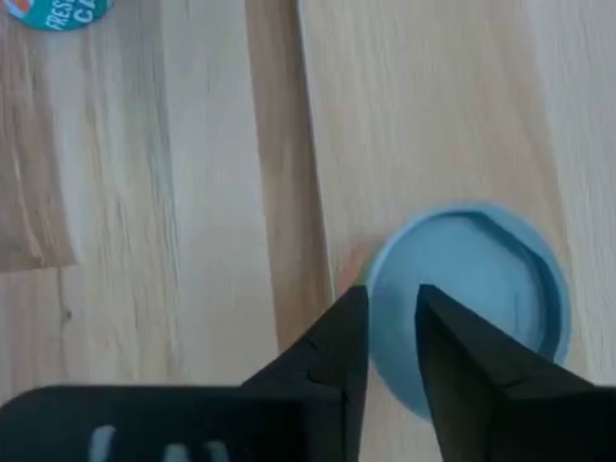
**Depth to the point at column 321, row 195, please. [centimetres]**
17.5 cm

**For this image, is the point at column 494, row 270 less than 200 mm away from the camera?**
yes

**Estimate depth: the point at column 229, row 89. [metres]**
0.221 m

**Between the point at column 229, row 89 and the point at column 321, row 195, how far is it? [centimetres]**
8.8 cm

